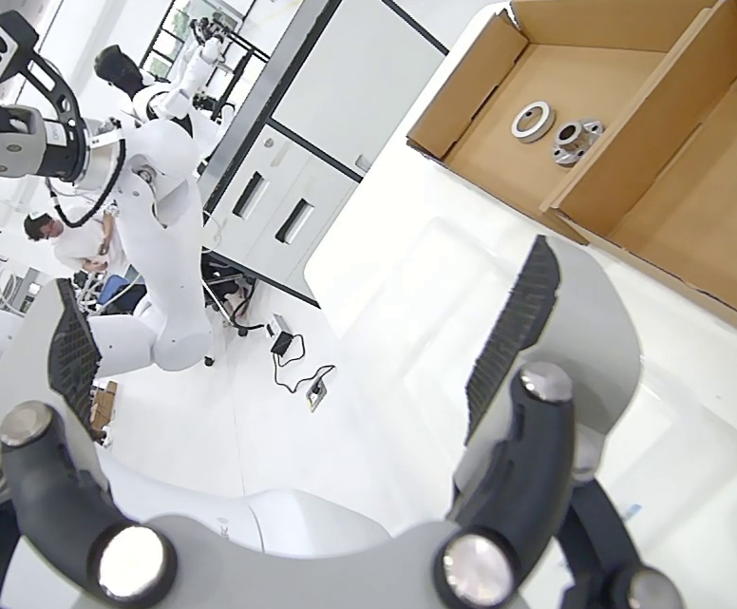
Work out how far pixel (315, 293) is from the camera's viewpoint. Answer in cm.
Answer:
82.6 cm
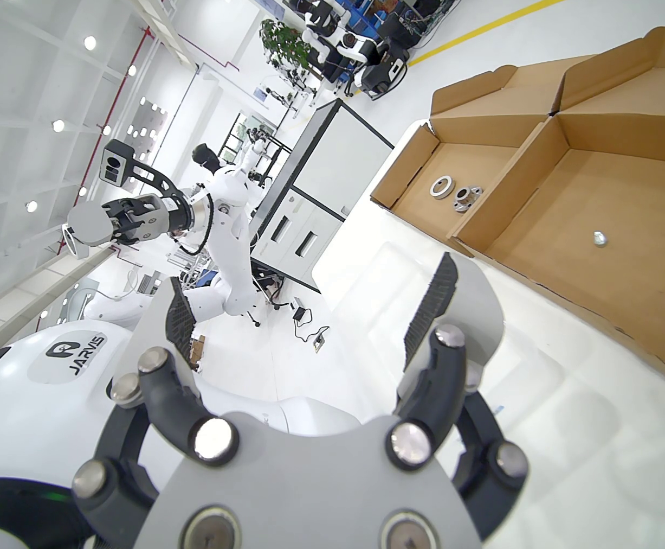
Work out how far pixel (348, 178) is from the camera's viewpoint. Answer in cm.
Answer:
103.5 cm
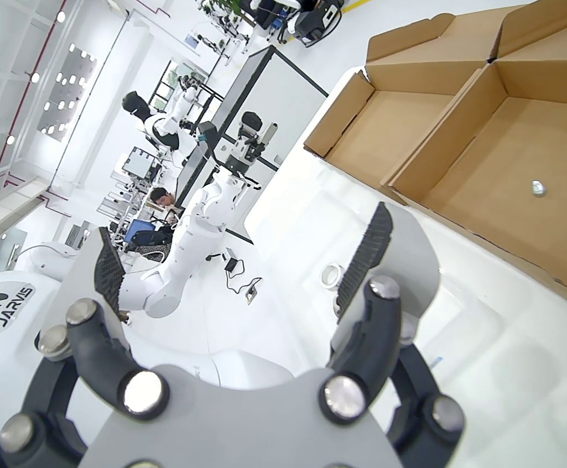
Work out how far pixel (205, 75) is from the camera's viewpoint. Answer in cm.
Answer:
397.0 cm
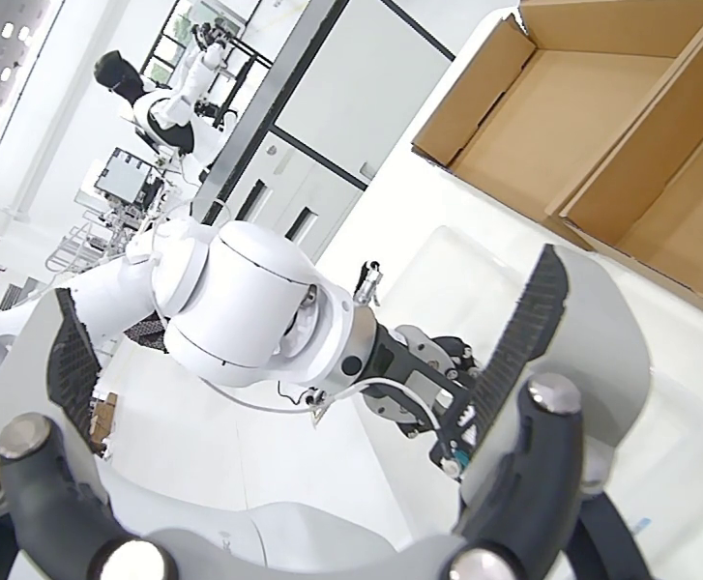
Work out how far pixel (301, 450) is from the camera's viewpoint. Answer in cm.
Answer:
192.1 cm
